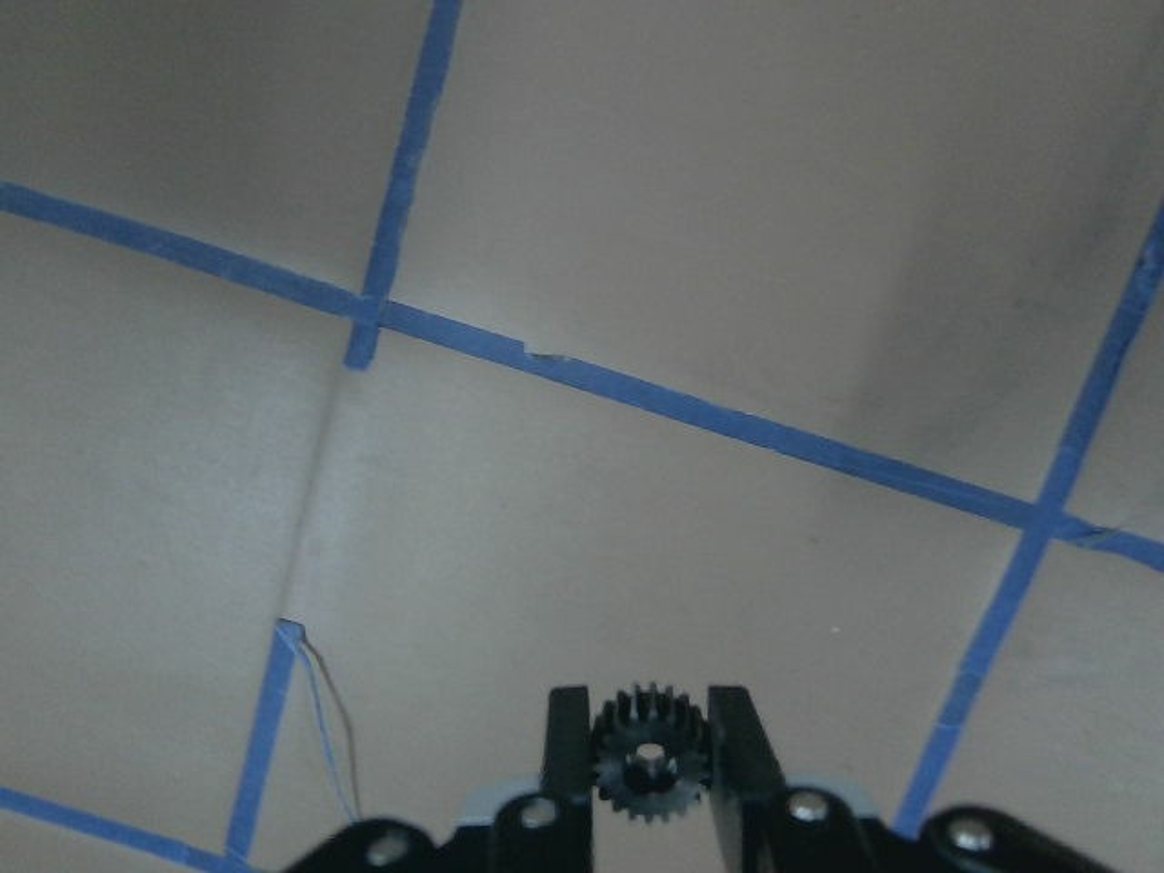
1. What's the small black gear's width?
0.018 m
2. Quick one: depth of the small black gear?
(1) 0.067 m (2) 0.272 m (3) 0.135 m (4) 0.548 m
(3)
